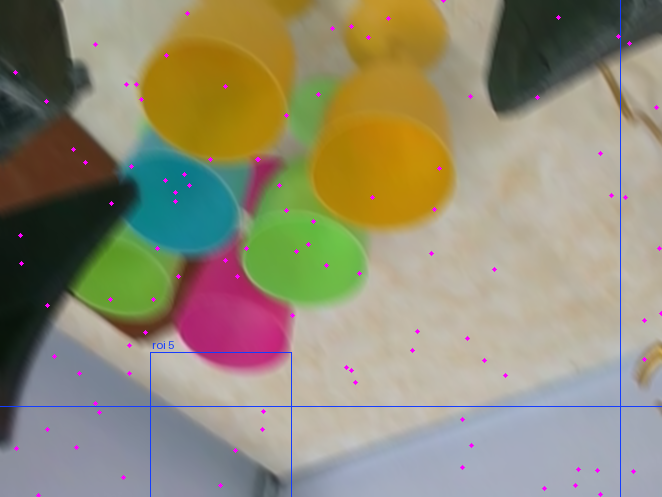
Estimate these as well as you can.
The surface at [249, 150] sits 412 mm from the camera.
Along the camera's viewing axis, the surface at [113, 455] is 888 mm out.
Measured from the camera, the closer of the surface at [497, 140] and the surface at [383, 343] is the surface at [497, 140].
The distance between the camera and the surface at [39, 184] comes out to 658 mm.
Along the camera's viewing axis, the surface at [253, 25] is 376 mm out.
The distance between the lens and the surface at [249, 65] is 449 mm.
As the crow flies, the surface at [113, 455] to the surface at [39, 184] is 388 mm.
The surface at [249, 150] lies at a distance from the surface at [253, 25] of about 73 mm.
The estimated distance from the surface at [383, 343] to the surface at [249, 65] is 404 mm.
